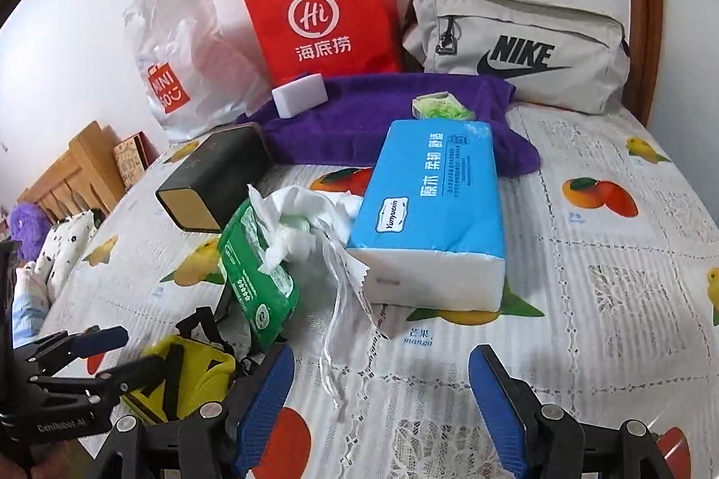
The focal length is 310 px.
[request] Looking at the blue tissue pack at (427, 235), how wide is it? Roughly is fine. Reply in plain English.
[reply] To grasp the blue tissue pack at (427, 235), the gripper must open about 3 inches.
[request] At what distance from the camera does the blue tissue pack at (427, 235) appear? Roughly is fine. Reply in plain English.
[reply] The blue tissue pack at (427, 235) is at a depth of 6 inches.
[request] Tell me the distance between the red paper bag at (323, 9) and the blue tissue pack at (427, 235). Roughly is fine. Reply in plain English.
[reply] The estimated distance from the blue tissue pack at (427, 235) to the red paper bag at (323, 9) is 18 inches.
